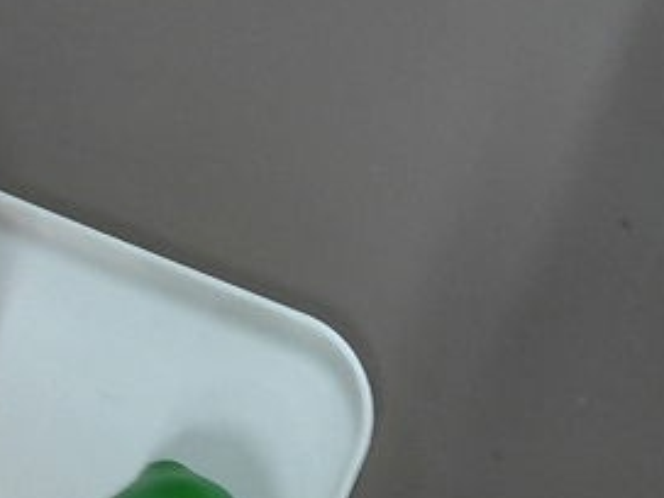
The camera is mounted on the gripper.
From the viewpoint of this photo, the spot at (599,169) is 0.373 m away.
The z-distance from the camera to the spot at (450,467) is 0.359 m.
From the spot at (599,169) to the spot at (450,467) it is 0.110 m.
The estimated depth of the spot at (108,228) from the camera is 0.404 m.
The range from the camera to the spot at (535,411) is 0.358 m.
